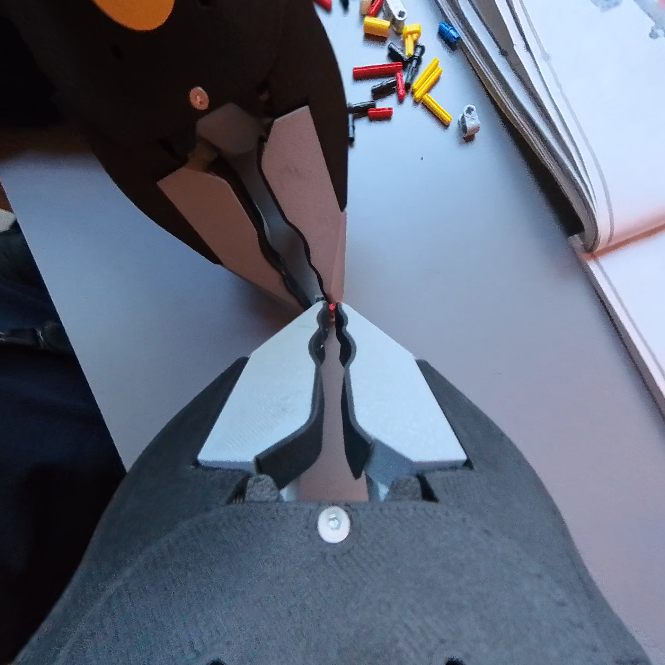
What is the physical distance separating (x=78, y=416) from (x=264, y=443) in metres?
0.242

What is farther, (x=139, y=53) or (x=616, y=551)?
(x=616, y=551)

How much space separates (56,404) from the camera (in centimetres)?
21.3

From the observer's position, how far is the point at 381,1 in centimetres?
17.8

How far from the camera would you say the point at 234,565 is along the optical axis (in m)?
0.045

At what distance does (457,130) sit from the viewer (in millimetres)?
177

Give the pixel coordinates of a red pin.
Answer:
(332,308)

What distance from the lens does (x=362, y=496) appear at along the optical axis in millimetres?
176

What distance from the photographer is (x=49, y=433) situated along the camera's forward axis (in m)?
0.203

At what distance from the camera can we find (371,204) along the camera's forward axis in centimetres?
18.1

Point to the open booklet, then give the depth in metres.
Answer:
[575, 108], 0.151 metres

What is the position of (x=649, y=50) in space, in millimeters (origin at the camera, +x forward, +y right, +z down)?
(152, 173, -154)

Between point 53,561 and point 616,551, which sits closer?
point 616,551

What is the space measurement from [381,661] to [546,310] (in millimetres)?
192

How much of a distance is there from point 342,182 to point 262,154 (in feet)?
0.110

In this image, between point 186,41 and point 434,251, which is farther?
point 434,251

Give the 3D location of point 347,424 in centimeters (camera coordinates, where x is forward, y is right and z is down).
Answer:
(7.7, 0.4, 2.5)

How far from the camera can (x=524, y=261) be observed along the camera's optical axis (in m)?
0.172

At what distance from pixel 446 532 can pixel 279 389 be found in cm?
5.3
